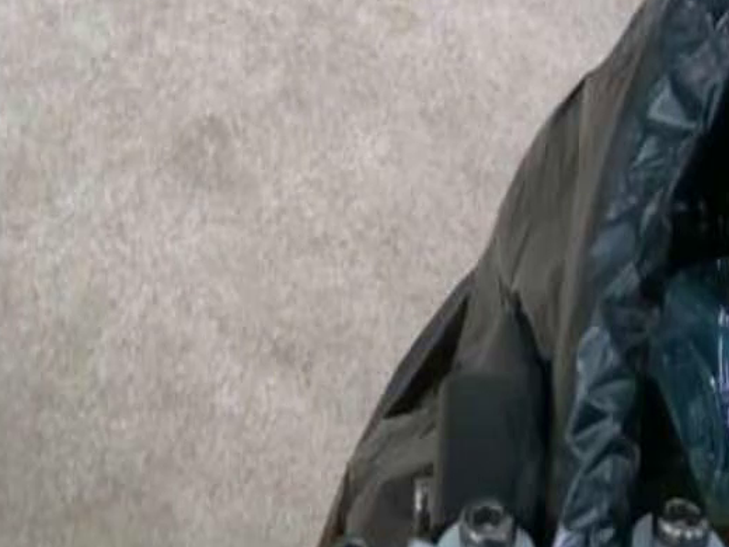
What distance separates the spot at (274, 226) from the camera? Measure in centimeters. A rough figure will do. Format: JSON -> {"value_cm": 61}
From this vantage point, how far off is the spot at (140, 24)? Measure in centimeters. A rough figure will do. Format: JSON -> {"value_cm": 70}
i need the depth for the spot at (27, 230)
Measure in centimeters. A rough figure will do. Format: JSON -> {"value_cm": 57}
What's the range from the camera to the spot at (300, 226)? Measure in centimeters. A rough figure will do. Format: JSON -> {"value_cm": 62}
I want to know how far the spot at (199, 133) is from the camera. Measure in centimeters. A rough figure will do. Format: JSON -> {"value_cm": 65}
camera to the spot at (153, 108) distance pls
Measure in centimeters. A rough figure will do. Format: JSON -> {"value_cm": 65}
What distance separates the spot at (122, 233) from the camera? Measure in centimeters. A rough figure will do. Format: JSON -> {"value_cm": 58}
